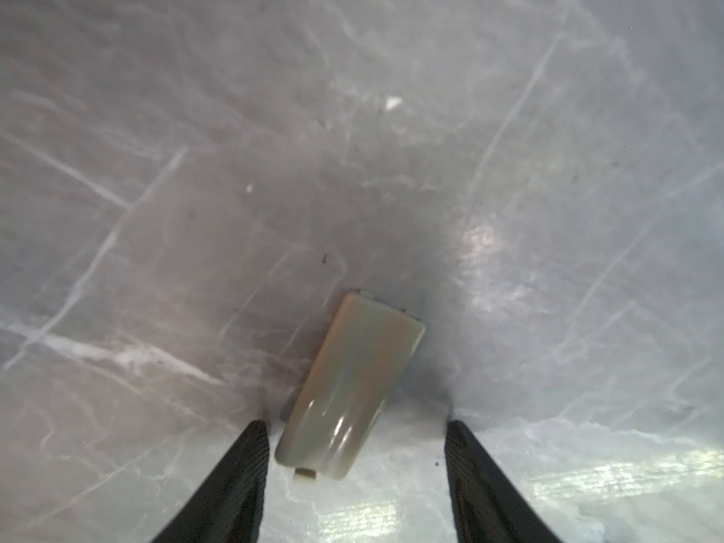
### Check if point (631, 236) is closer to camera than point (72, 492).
Yes

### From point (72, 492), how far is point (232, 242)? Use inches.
4.8 in

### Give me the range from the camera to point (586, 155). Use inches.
2.6 in

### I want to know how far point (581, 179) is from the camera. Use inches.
2.7 in

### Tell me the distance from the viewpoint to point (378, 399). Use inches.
3.5 in

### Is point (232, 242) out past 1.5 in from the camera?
Yes

